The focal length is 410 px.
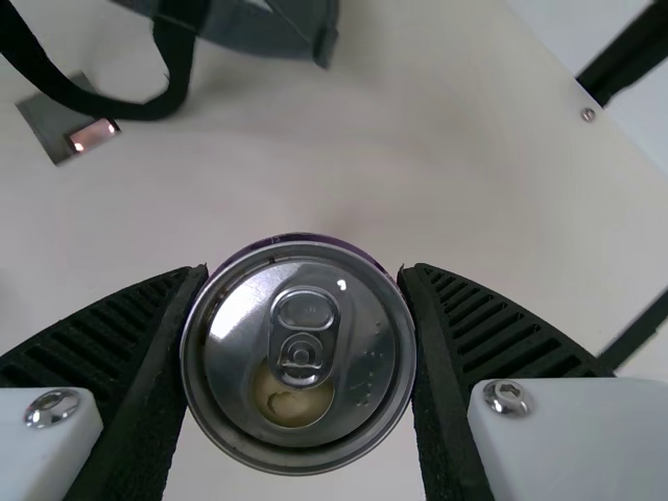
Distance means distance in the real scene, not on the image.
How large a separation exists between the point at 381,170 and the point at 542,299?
172mm

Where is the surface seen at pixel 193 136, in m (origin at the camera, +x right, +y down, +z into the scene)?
(-0.119, -0.096, 0.344)

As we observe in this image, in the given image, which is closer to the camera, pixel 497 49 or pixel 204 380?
pixel 204 380

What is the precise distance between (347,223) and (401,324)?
9.73 inches

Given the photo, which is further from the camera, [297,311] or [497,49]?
[497,49]

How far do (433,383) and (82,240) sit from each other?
12.75 inches

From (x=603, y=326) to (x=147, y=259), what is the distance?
1.230 ft

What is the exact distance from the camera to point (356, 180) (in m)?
0.348

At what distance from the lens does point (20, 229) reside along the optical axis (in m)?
0.314

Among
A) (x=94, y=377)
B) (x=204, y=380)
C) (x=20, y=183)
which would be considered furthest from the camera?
(x=20, y=183)

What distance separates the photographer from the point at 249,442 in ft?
0.306

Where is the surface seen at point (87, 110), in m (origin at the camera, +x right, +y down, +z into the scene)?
(-0.206, -0.116, 0.337)

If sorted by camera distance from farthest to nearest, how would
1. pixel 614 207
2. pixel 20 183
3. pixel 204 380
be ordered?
pixel 614 207, pixel 20 183, pixel 204 380

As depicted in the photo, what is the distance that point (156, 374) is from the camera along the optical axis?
7.8 cm

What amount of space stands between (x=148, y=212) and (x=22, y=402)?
28.7 centimetres

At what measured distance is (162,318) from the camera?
9.1cm

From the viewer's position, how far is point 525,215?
1.165 ft

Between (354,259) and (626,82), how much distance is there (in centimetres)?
39.0

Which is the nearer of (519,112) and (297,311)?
(297,311)

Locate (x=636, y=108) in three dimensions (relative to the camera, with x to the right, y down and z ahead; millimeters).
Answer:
(269, -127, 362)

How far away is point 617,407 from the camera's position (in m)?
0.061

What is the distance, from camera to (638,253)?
357 mm

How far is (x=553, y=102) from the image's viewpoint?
0.384m
